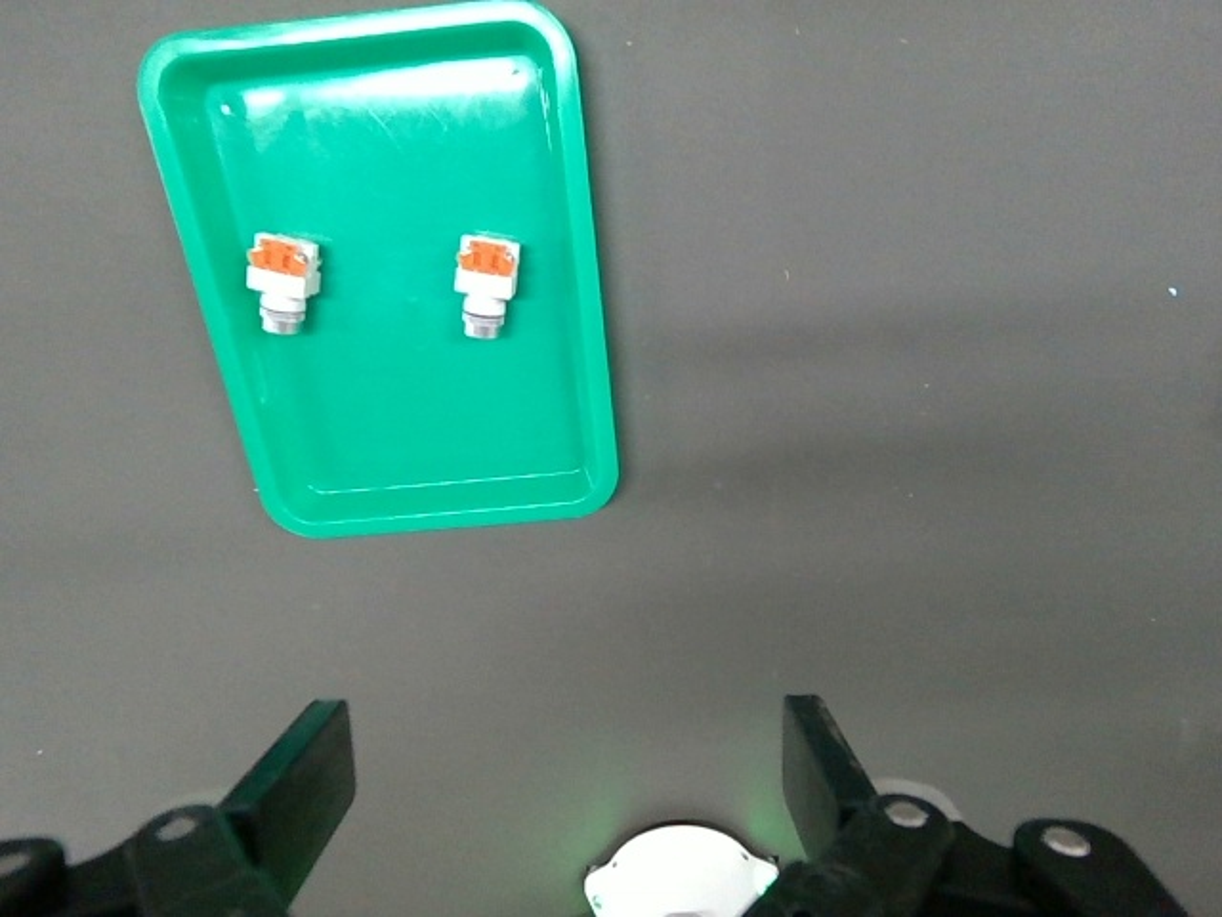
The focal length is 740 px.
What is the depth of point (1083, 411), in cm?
53.5
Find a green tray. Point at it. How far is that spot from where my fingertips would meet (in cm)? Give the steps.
Where the fingertips would meet: pixel (570, 746), depth ≈ 16.4 cm
Green tray: pixel (375, 134), depth ≈ 47.2 cm
Ahead = object depth - fingertip depth = 47.2 - 16.4 = 30.8 cm
Right of the fingertips ≈ -14.5 cm
Down from the fingertips ≈ -27.5 cm
Total distance = √(ahead² + right² + down²) = √(30.8² + (-14.5)² + (-27.5)²) = 43.8 cm
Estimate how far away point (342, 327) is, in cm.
52.0
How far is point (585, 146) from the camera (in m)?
0.45
